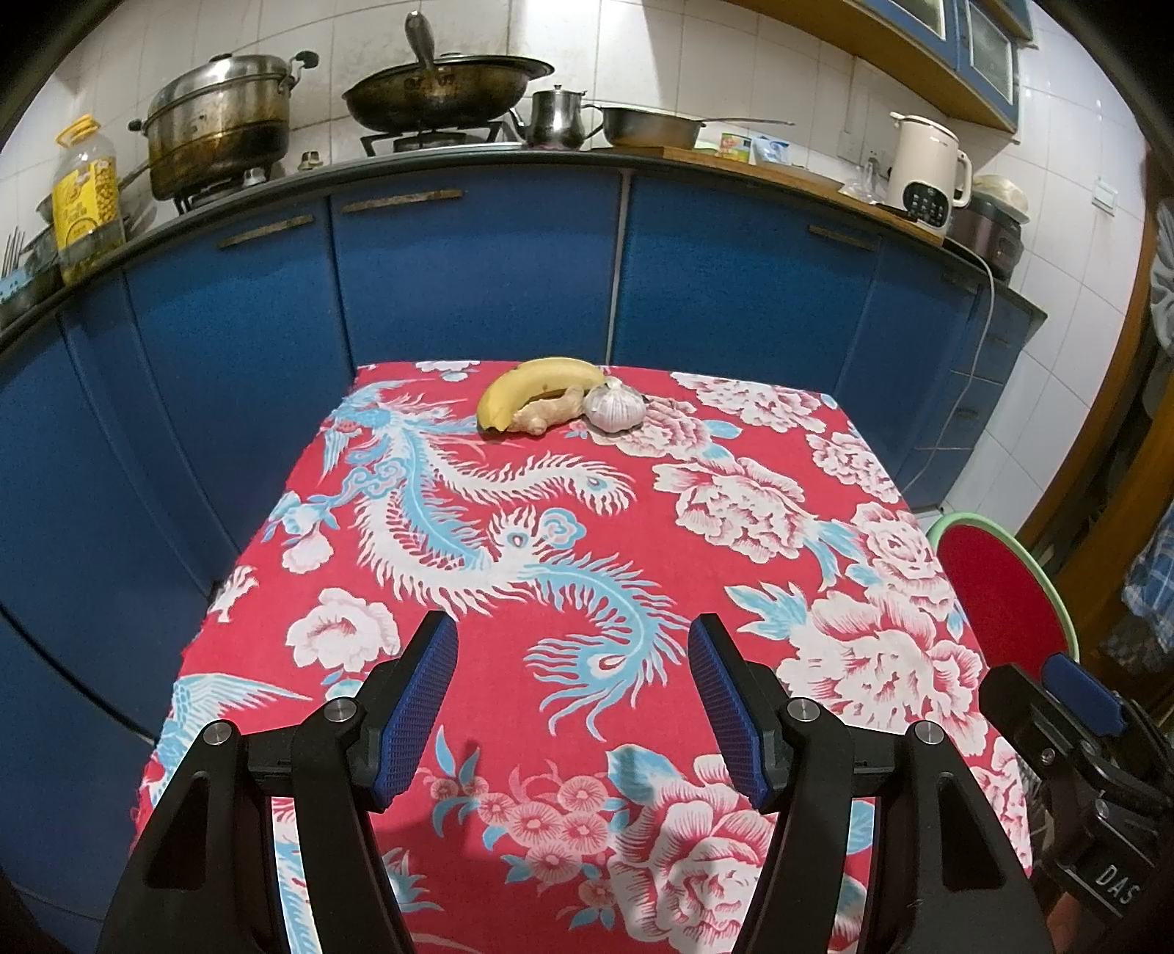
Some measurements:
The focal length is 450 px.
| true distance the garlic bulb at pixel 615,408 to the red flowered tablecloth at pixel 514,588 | 186 millimetres. |
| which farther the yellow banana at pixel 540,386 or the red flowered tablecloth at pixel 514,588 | The yellow banana. |
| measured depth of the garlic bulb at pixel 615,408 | 381 millimetres. |
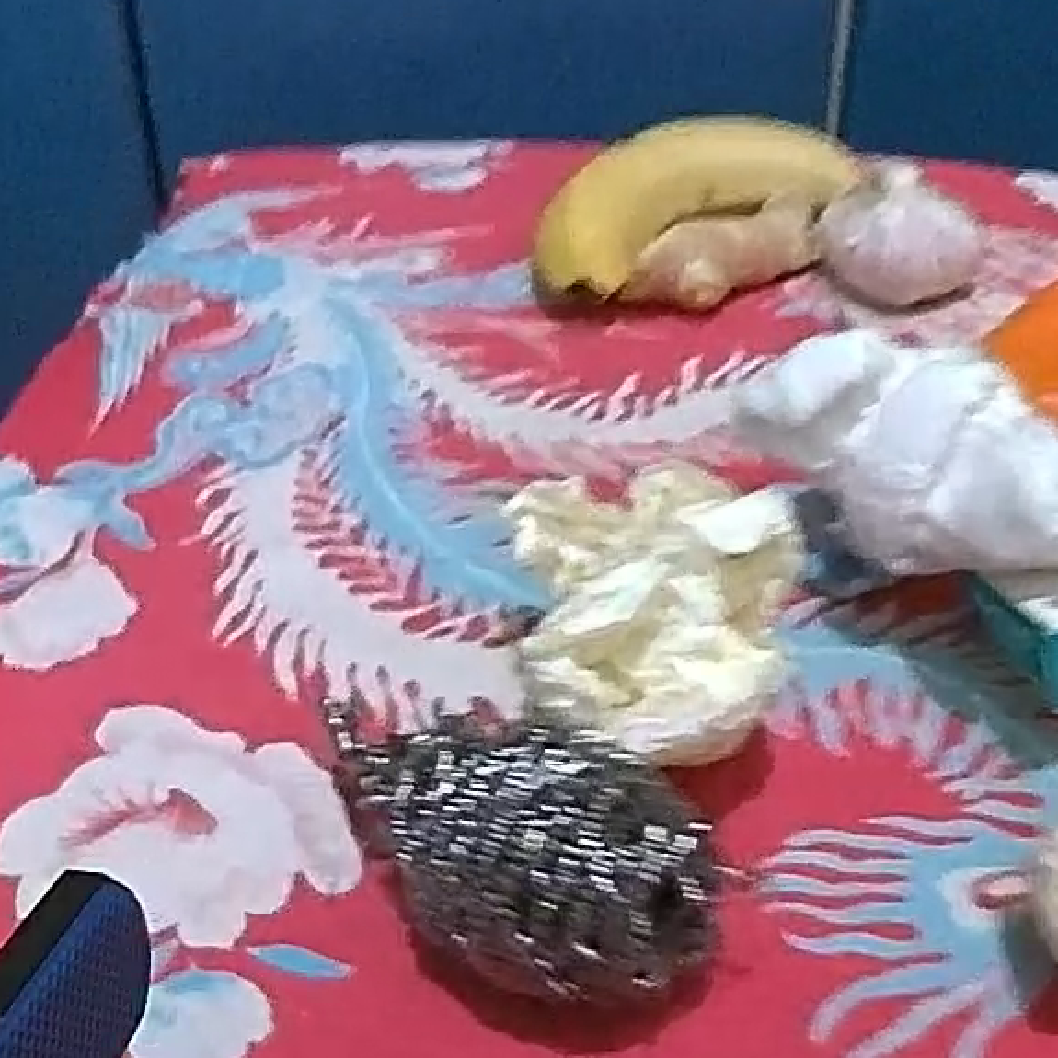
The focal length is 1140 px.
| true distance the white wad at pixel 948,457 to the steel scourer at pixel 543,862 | 113 millimetres. |
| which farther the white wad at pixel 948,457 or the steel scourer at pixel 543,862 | The white wad. |
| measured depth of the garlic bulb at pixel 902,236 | 344 millimetres. |
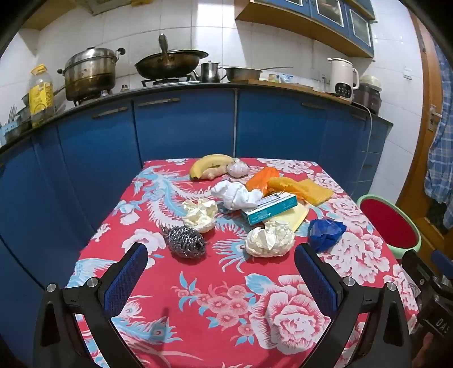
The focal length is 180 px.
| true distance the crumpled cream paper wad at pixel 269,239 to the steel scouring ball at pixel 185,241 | 105 millimetres. |
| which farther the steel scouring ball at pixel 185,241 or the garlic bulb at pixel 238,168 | The garlic bulb. |
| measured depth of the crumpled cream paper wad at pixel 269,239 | 209 millimetres. |
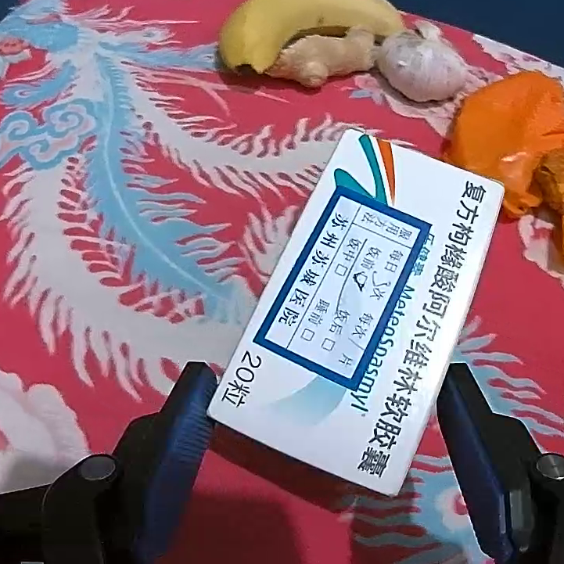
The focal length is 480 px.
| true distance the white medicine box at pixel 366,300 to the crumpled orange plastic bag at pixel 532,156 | 156 millimetres. |
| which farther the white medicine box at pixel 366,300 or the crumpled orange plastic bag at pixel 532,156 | The crumpled orange plastic bag. |
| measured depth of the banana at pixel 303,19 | 270 millimetres. |
